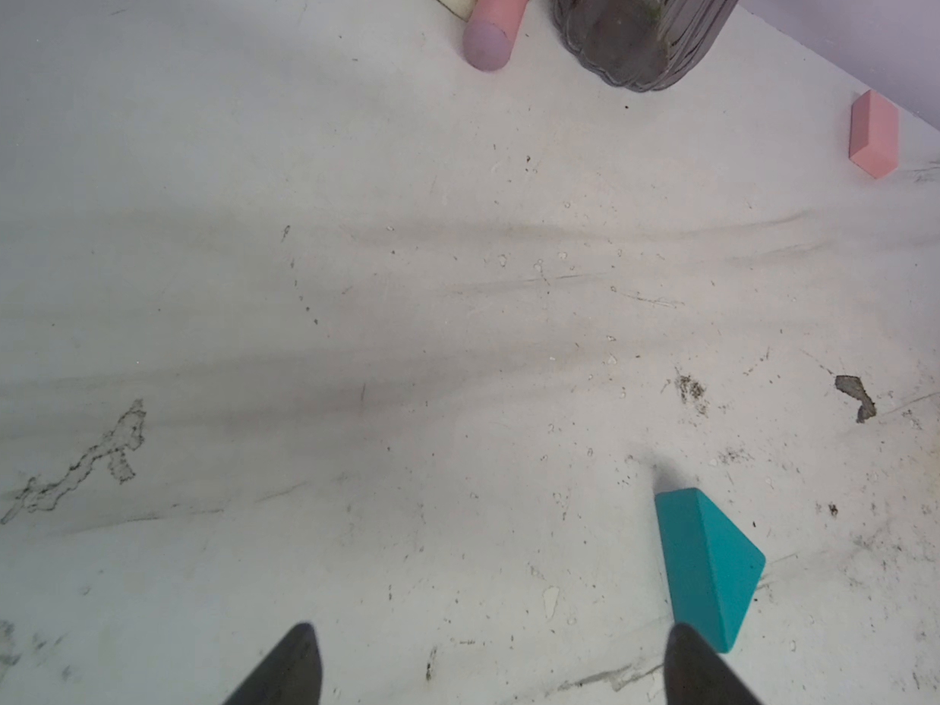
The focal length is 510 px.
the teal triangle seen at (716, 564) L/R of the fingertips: Right
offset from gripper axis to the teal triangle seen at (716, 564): Right by 8.8 centimetres / down by 7.0 centimetres
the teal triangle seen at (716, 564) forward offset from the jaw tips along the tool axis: 8.6 centimetres
